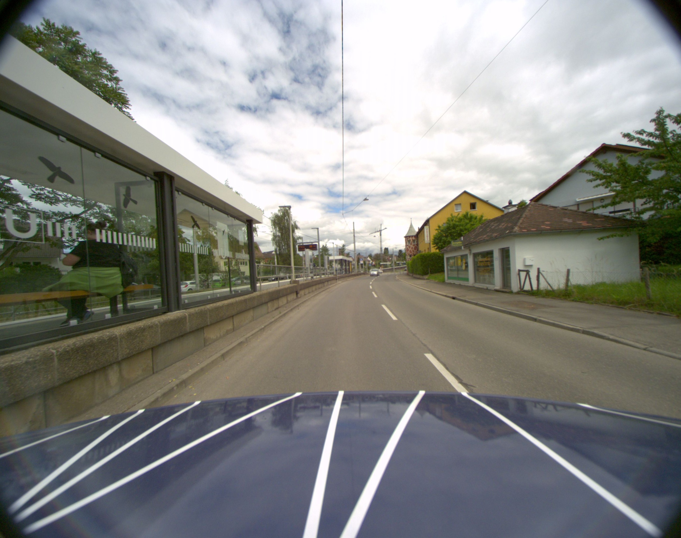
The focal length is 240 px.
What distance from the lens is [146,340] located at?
3.21 m

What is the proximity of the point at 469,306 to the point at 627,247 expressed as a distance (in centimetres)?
743

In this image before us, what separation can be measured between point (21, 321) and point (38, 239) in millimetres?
980

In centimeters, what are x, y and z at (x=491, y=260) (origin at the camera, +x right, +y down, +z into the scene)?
(817, -60, 1305)

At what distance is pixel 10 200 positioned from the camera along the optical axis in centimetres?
1491

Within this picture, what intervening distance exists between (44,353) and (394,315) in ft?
25.3

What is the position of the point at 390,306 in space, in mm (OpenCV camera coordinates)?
(2088, 1506, 10200)

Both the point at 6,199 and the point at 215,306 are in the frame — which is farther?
the point at 6,199

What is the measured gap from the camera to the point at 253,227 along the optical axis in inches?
310

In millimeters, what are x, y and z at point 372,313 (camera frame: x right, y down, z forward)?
(1148, 1540, 8911)

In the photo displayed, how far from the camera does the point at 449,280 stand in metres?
19.2

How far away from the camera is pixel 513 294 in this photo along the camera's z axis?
35.6 feet

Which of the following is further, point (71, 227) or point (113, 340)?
point (71, 227)

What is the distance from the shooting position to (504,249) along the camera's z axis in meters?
11.7

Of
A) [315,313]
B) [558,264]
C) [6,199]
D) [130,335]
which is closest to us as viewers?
[130,335]

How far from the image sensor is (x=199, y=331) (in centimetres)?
437

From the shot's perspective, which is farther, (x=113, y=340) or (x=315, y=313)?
(x=315, y=313)

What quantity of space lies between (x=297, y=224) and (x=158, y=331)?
44197 millimetres

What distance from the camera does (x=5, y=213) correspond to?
16.5 meters

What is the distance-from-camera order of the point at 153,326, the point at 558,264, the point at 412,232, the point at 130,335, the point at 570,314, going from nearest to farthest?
the point at 130,335
the point at 153,326
the point at 570,314
the point at 558,264
the point at 412,232

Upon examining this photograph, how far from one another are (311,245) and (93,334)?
693 inches

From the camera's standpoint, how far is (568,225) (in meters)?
10.6

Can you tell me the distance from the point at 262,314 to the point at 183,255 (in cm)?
372
